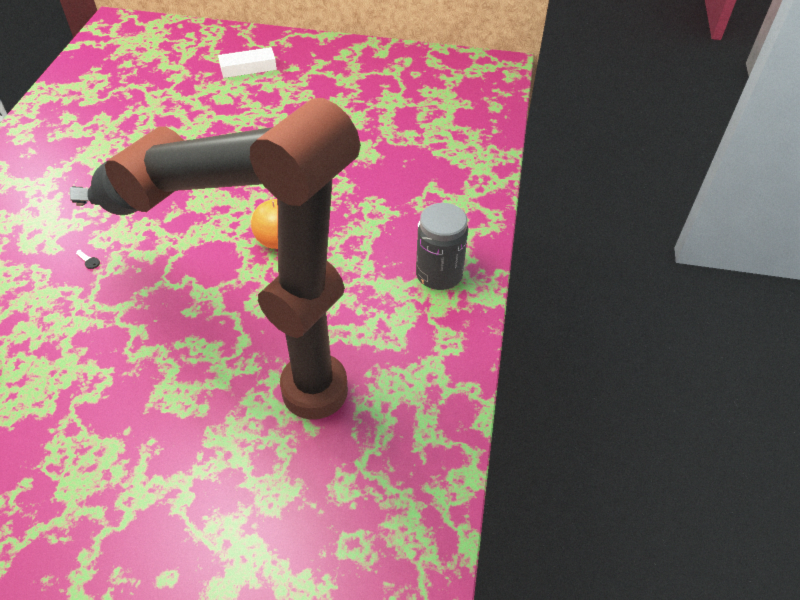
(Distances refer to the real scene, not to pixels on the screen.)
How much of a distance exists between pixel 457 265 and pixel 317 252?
36.0 cm

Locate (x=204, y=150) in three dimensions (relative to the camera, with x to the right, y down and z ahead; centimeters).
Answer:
(-18.3, -14.0, 68.3)

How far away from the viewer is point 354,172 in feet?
4.040

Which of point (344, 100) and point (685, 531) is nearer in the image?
point (344, 100)

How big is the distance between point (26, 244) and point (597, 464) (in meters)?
1.362

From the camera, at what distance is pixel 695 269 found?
2.235m

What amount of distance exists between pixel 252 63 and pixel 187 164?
771 millimetres

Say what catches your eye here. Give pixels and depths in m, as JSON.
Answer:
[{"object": "jar", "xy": [441, 246], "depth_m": 0.990}]

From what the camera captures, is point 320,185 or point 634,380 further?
point 634,380

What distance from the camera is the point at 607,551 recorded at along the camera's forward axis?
5.481ft

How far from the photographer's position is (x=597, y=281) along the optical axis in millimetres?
2198

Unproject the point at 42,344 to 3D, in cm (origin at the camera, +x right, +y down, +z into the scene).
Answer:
(-48.8, 6.1, 99.4)

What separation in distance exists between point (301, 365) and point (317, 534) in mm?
194

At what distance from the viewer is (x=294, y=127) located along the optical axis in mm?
596

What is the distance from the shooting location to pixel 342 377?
925 mm

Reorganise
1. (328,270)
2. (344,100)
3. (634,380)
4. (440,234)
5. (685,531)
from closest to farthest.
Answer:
1. (328,270)
2. (440,234)
3. (344,100)
4. (685,531)
5. (634,380)

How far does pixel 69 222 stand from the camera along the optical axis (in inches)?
45.09

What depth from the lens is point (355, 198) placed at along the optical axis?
3.904 feet
